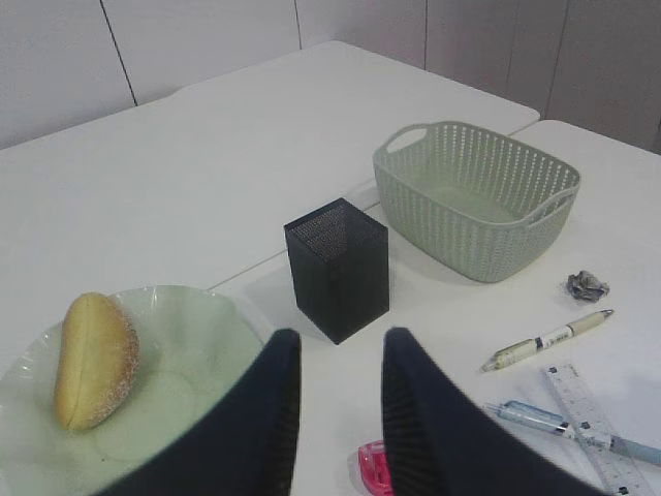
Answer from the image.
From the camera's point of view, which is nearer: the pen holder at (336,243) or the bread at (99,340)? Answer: the bread
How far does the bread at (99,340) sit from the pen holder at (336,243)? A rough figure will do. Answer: 236 millimetres
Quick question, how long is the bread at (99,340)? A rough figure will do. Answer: 108 millimetres
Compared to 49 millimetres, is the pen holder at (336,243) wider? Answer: yes
